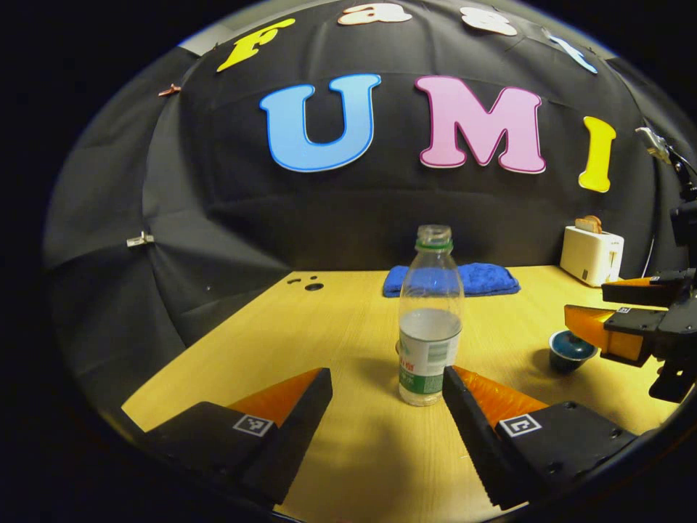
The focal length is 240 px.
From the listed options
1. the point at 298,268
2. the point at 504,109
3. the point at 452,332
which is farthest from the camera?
the point at 298,268

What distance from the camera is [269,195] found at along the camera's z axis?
618 millimetres

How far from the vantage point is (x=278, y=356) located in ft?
1.168

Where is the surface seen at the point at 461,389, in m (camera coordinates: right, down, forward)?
(0.060, 0.083, 0.101)

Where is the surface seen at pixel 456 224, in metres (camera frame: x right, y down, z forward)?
(0.282, -0.115, 0.558)

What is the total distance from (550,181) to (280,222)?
2.612 ft

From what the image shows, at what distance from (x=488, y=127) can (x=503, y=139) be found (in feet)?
0.174

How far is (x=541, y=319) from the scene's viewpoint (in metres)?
0.322

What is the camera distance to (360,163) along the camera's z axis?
0.536 m

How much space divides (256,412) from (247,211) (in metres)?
0.676

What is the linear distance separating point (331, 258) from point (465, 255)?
38.9 cm

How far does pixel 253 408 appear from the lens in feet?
0.293

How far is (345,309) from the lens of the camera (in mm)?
491

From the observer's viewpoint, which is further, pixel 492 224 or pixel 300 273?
pixel 300 273

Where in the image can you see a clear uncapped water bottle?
(430, 319)

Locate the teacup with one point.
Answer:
(570, 350)

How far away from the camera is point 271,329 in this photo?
441 mm

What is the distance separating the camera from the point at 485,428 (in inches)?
2.41

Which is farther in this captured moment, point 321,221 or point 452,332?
point 321,221
